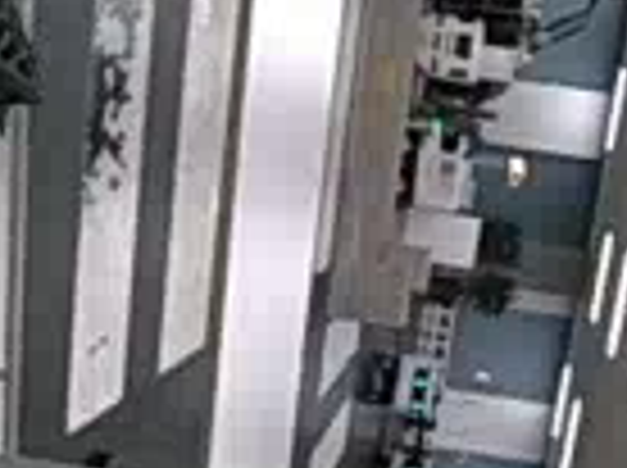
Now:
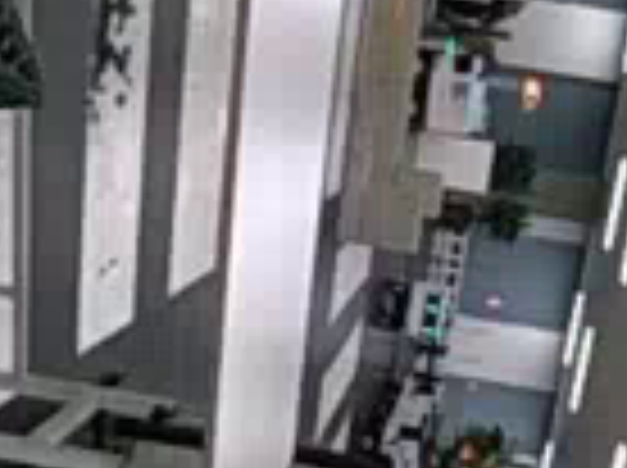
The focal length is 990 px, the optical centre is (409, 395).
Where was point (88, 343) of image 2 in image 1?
[76, 423]
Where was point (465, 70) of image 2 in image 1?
[452, 149]
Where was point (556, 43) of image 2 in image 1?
[541, 122]
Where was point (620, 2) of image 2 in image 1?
[602, 83]
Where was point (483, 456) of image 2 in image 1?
out of view
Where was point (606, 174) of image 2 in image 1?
[591, 249]
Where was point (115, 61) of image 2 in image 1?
[110, 146]
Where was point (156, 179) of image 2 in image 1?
[148, 259]
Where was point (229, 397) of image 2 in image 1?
out of view
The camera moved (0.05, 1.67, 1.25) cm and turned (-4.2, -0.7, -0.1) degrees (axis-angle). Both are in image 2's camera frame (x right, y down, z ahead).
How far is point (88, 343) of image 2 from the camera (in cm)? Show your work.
Same point in image 1: (76, 423)
Lens distortion: small
With the camera's turn undone = (76, 423) rotated by (4.2, 0.7, 0.1) degrees = (89, 350)
Parallax in y = 350 − 343 = 7 px, too small to triangulate
Depth by eye ≈ 277.5 cm
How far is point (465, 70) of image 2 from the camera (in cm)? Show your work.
Same point in image 1: (452, 149)
Lens distortion: small
With the camera's turn undone = (452, 149) rotated by (4.2, 0.7, 0.1) degrees = (466, 70)
Parallax in x = 466 − 465 = 1 px, too small to triangulate
Depth by eye ≈ 954.0 cm
